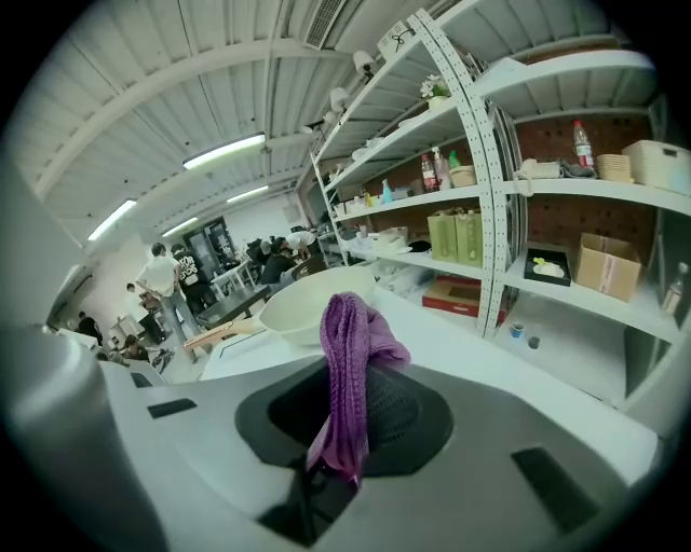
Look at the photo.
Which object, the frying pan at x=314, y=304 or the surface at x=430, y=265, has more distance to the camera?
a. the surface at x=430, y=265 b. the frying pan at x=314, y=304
a
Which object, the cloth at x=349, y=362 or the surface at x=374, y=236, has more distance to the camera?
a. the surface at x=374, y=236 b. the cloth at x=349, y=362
a
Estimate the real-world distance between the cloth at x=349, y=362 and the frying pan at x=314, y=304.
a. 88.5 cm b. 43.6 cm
b
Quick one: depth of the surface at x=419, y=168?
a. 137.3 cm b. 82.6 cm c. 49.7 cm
a
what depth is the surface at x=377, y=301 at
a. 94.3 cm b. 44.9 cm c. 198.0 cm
b
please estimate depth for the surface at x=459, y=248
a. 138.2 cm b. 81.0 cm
b
